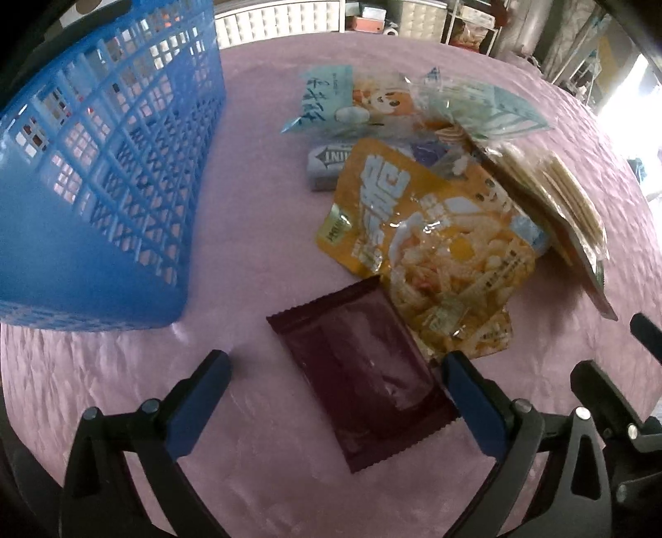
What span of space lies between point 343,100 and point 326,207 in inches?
2.63

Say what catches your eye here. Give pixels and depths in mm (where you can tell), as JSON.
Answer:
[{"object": "orange snack pouch", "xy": [426, 244], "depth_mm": 93}, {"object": "bench", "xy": [248, 231], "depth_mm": 127}, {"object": "grey mint box", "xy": [327, 165], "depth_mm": 122}, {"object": "blue basket", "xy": [103, 173]}, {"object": "dark maroon packet", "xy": [362, 372], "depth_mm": 102}]

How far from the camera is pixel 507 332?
0.353 ft

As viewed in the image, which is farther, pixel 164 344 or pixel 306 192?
pixel 306 192

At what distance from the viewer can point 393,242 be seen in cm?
10.2

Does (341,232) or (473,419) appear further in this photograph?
(341,232)

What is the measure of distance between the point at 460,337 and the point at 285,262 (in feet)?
0.295

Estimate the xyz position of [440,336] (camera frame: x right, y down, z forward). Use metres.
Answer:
(0.047, 0.026, 0.104)

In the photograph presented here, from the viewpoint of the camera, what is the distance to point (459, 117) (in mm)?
101

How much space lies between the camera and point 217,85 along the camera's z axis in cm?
13.6

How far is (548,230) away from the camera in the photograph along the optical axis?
88mm

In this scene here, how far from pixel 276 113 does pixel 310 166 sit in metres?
0.083

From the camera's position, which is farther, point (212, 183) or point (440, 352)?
point (212, 183)

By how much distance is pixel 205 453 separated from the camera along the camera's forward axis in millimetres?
90

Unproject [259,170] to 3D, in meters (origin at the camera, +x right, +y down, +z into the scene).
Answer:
(-0.046, -0.066, 0.141)

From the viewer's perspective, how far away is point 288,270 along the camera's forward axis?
12.1 cm

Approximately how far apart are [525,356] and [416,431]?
0.073 m

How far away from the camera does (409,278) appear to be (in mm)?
102
